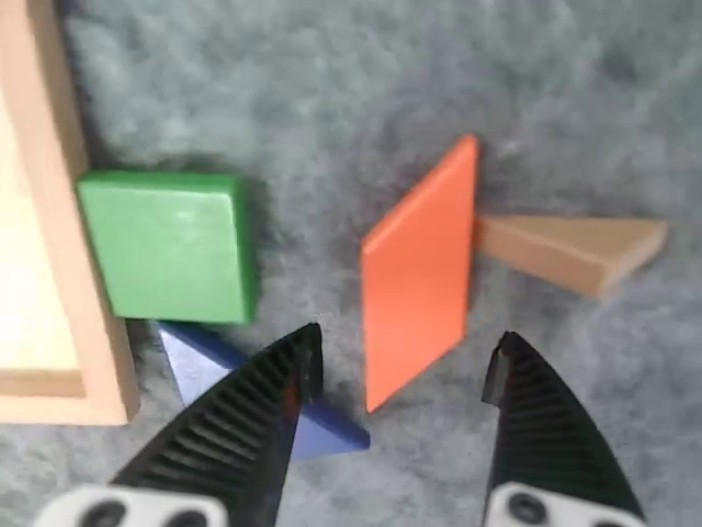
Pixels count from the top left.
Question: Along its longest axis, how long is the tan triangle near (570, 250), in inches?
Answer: It's about 1.4 inches long.

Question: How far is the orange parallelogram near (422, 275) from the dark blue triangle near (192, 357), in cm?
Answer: Around 6.2 centimeters, point to point.

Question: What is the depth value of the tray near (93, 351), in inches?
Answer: Depth: 5.0 inches.

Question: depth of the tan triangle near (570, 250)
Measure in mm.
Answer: Its depth is about 102 millimeters.

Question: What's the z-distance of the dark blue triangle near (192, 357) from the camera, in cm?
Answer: Estimated at 12.7 centimeters.

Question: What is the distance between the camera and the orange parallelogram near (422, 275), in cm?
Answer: 11.5 centimeters from the camera.

